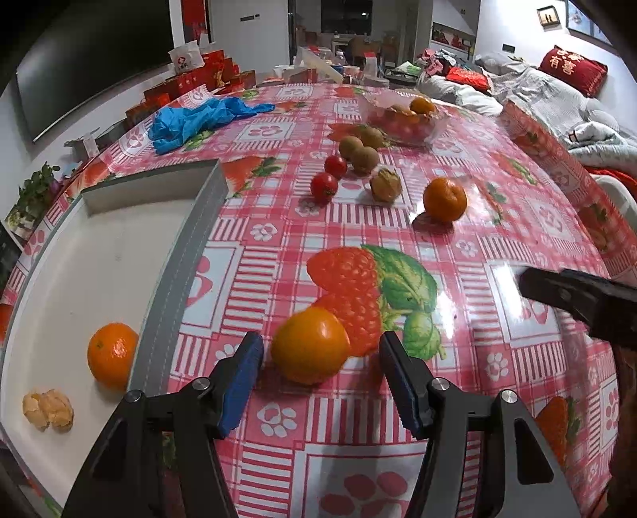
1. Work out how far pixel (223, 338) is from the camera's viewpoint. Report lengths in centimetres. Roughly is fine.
13 centimetres
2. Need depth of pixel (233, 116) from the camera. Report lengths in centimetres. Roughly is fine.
32 centimetres
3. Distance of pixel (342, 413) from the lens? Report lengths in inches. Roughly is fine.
4 inches
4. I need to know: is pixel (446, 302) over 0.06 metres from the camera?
yes
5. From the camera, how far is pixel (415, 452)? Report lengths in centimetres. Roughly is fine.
9 centimetres
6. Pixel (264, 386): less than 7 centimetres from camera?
no
